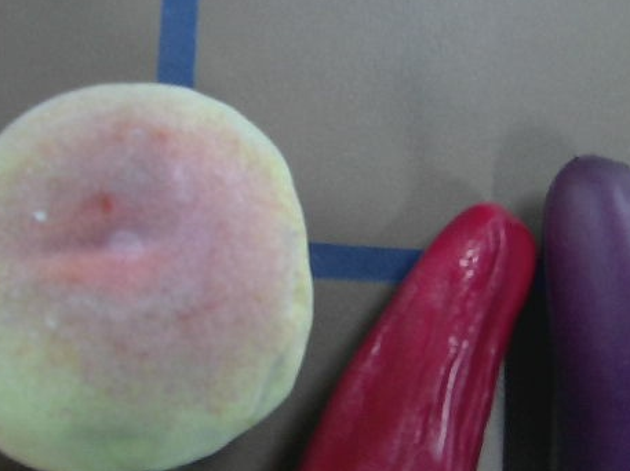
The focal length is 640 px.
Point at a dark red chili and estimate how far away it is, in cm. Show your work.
Position in the image: (389, 463)
Opposite edges: (353, 361), (483, 427)
Span in the image = sqrt((483 - 353)**2 + (427 - 361)**2) = 146 px
Actual span ~ 3.6 cm
Distance = focal length * actual span / span in the image = 640 * 3.6 / 146 = 15.8 cm
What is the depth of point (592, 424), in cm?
16.4
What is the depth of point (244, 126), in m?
0.129
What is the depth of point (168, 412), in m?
0.106
